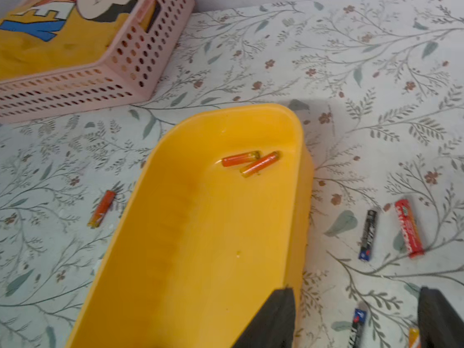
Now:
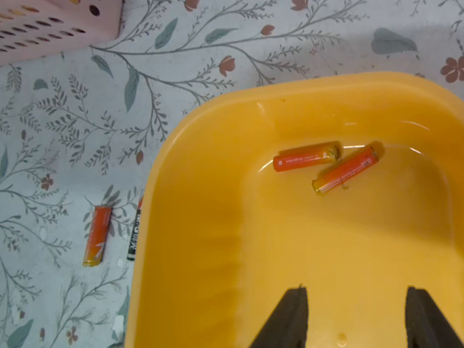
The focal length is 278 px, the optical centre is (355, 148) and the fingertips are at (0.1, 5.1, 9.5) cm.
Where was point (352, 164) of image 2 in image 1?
[263, 160]
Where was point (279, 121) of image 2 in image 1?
[226, 131]
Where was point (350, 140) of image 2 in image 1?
[266, 149]
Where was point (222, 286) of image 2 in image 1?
[175, 224]
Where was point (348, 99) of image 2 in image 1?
[255, 117]
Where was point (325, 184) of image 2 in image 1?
[247, 170]
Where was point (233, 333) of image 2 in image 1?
[174, 254]
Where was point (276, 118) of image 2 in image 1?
[225, 129]
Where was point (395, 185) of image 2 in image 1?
[284, 172]
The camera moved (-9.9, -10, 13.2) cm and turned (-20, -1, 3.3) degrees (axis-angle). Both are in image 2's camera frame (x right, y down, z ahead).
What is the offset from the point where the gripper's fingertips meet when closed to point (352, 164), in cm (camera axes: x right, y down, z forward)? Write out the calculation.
Same point in image 1: (263, 160)
Lens distortion: small
Corrected for the turn = (263, 160) rotated by (20, 1, -3.3) degrees = (262, 66)
Disparity in y = 66 - 164 = -98 px
Pixels from centre = 66 - 148 = -82 px
Depth = (focal length * move down - pixels from centre * move ahead) / disparity = (278 * (-10) - (-82) * 13.2) / (-98) = (-2780 - (-1082.4)) / (-98) = -1697.6 / (-98) = 17.3 cm
Right of the camera = (x - centre x) * depth / focal length = (352 - 355) * 17.3 / 278 = -0.2 cm
Down from the camera = (y - centre y) * depth / focal length = (164 - 148) * 17.3 / 278 = 1.0 cm
Offset = (right, down, depth) - fingertips = (-0.2, 1.0, 17.3) - (0.1, 5.1, 9.5) = (-0.3, -4.1, 7.8) cm
Between the fingers? no
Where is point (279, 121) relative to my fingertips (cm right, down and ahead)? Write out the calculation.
Same point in image 1: (226, 131)
Lens distortion: small
Corrected for the turn = (226, 131) rotated by (20, 1, -3.3) degrees = (218, 36)
Disparity in y = 36 - 121 = -85 px
Pixels from centre = 36 - 148 = -112 px
Depth = (focal length * move down - pixels from centre * move ahead) / disparity = (278 * (-10) - (-112) * 13.2) / (-85) = (-2780 - (-1478.4)) / (-85) = -1301.6 / (-85) = 15.3 cm
Right of the camera = (x - centre x) * depth / focal length = (279 - 355) * 15.3 / 278 = -4.2 cm
Down from the camera = (y - centre y) * depth / focal length = (121 - 148) * 15.3 / 278 = -1.5 cm
Offset = (right, down, depth) - fingertips = (-4.2, -1.5, 15.3) - (0.1, 5.1, 9.5) = (-4.3, -6.6, 5.8) cm
Between the fingers? no
